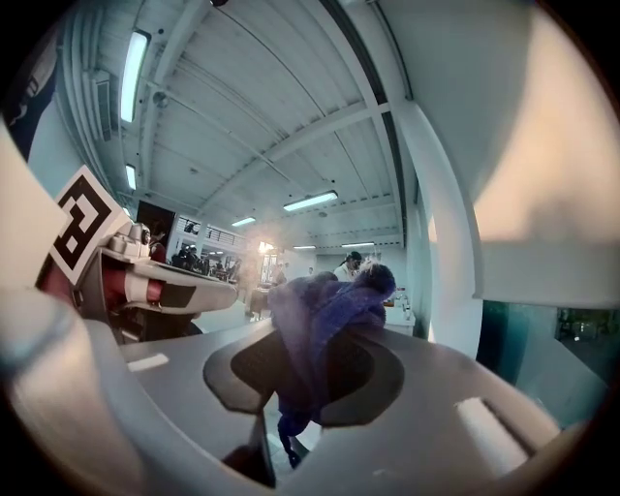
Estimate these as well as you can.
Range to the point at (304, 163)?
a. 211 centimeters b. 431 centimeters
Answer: a.
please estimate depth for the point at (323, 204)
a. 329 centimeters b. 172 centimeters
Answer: a.
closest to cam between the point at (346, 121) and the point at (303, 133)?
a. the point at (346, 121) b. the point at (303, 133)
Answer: a.
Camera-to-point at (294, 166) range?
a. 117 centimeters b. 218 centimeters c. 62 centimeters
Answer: b.
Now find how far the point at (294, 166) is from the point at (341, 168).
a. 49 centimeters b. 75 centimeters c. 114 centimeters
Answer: b.
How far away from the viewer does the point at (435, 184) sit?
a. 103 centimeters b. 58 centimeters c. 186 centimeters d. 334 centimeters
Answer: b.
